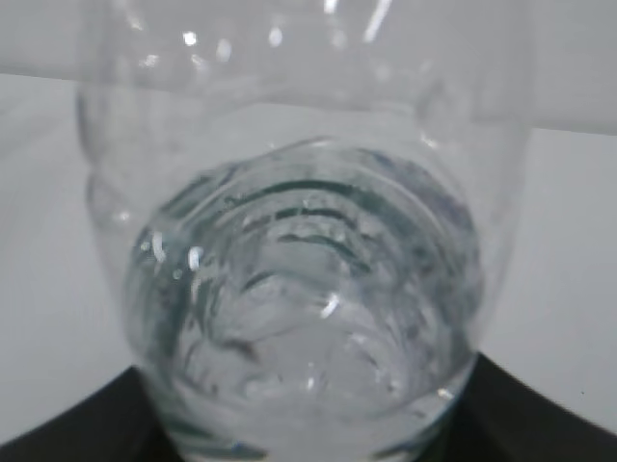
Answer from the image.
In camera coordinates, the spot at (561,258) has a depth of 298 mm.
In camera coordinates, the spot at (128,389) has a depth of 78 mm.
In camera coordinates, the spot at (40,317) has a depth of 270 mm.
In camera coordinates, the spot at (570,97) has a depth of 422 mm.
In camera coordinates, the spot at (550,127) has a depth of 445 mm.
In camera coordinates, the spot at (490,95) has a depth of 402 mm.
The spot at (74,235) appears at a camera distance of 324 mm.
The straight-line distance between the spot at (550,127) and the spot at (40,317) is 438 mm.
